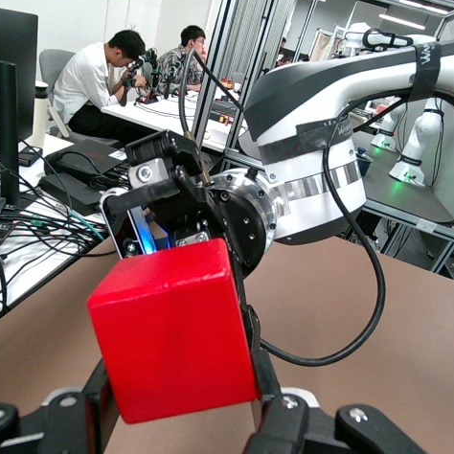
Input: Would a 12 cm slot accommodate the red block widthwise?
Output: yes
